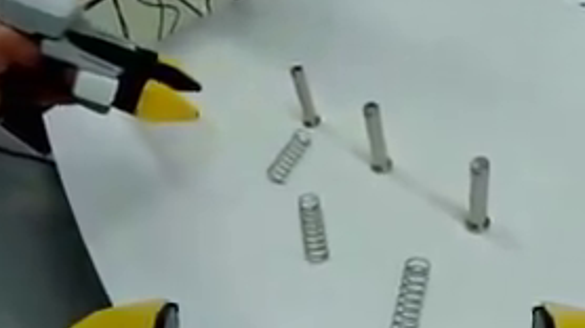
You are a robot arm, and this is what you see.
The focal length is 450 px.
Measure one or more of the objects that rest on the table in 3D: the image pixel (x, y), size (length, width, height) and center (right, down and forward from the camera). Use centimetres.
- metal bolt: [476, 219], [1.4, 0.7, 5.5], [11.4, 2.4, 25.8] cm

